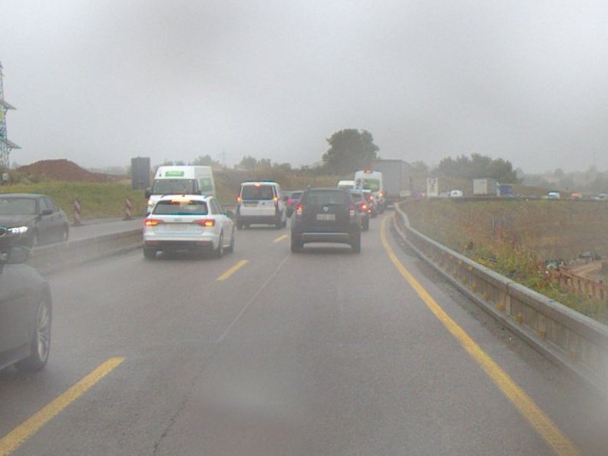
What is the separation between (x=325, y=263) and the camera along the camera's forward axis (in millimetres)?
26711

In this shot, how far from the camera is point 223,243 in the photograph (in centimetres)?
2768

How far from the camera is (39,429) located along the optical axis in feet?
27.0

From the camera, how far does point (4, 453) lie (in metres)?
7.40

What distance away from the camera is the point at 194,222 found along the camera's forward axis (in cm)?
2754

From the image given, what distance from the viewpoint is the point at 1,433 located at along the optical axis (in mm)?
8004

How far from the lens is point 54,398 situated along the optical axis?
9.49 m

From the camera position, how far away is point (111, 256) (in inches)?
1079

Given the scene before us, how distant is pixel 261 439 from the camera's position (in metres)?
7.97
